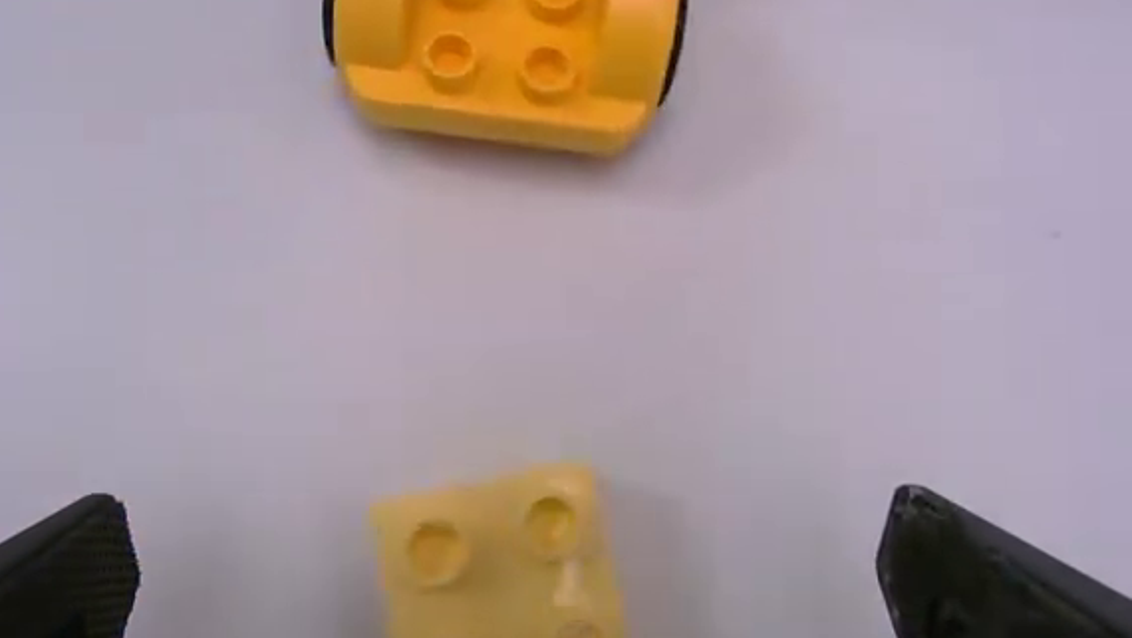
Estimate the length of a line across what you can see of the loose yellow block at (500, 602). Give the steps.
Actual span ≈ 3.2 cm
Edges: (388, 618), (619, 587)
Span in the image = √((619 − 388)² + (618 − 587)²) = 233 px
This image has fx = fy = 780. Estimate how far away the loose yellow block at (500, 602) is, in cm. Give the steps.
Distance = focal length × actual span / span in the image = 780 × 3.2 / 233 = 10.7 cm
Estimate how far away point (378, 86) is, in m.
0.129
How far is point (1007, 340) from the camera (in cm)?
14.1
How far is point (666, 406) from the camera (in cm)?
13.4
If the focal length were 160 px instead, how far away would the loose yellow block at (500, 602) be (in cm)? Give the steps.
Distance = focal length × actual span / span in the image = 160 × 3.2 / 233 = 2.2 cm
